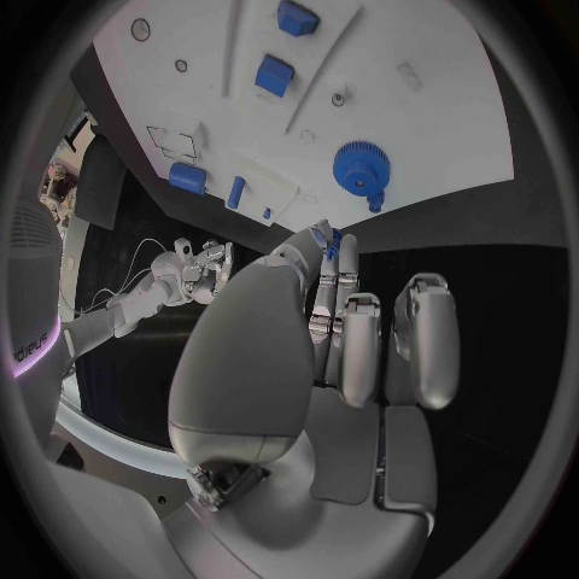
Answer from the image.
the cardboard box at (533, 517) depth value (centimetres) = not in the image
